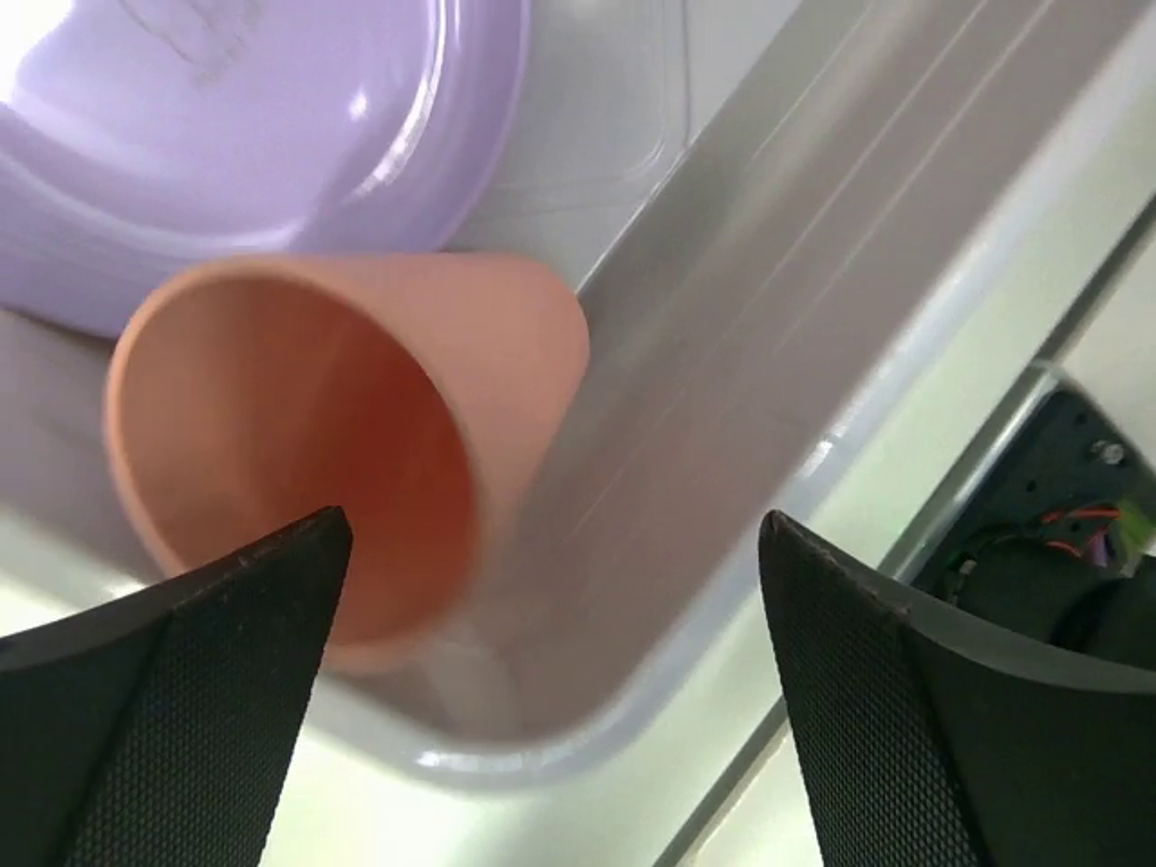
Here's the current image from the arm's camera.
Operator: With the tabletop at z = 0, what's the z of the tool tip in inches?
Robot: The drop is 5.2 in.
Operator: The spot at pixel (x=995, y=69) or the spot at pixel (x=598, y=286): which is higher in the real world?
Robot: It's the spot at pixel (x=995, y=69).
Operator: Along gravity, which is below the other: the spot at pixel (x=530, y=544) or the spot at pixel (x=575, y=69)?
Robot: It's the spot at pixel (x=575, y=69).
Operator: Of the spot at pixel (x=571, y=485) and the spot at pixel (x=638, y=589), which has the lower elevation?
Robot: The spot at pixel (x=571, y=485) is lower.
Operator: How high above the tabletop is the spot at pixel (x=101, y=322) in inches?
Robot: It's 0.8 in up.
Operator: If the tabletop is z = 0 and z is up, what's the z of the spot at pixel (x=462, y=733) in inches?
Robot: It's 4.2 in up.
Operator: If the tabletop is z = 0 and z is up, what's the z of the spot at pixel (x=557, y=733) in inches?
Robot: Its height is 4.4 in.
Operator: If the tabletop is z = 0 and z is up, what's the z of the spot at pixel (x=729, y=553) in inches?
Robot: Its height is 4.2 in.
